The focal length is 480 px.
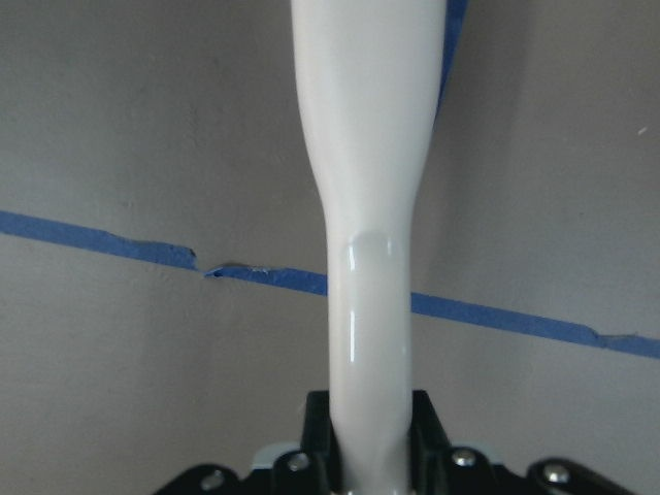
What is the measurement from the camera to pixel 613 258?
24.4 cm

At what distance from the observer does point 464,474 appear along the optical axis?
10.8 centimetres

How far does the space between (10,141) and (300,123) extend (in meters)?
0.129

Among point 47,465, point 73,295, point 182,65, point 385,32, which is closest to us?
point 385,32

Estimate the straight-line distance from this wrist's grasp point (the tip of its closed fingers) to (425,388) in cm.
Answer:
10.4

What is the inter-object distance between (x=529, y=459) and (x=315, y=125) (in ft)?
0.778

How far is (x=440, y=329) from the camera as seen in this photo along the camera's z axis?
9.76 inches

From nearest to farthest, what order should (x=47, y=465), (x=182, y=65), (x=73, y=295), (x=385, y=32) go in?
(x=385, y=32)
(x=182, y=65)
(x=73, y=295)
(x=47, y=465)

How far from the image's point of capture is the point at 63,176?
0.217 meters

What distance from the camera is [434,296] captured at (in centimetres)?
24.3

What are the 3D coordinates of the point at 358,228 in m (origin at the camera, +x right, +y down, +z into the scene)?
(0.008, -0.006, 0.135)

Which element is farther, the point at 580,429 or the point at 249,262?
the point at 580,429

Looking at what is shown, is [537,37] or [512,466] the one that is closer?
[537,37]

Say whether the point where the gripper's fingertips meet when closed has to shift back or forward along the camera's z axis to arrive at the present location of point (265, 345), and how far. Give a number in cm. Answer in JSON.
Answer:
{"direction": "forward", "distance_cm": 8.4}

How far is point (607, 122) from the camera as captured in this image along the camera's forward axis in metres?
0.226

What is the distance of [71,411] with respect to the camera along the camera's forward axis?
247 millimetres

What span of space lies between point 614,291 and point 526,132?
3.85 inches

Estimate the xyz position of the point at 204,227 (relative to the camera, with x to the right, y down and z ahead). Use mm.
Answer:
(-60, -10, 227)

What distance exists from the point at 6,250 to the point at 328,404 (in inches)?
6.96

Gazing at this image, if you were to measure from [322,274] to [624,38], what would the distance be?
0.177 meters

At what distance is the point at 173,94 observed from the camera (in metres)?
0.212

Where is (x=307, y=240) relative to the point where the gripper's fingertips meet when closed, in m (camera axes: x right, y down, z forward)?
(-0.024, -0.062, 0.071)

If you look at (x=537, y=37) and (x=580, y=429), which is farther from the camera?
(x=580, y=429)

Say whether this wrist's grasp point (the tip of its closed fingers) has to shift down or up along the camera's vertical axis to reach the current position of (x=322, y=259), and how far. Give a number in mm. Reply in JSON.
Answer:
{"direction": "up", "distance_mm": 53}

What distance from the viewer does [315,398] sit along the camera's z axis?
15.0 centimetres

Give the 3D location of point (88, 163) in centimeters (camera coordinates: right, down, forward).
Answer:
(-11.0, -3.9, 21.7)

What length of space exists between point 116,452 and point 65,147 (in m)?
0.159
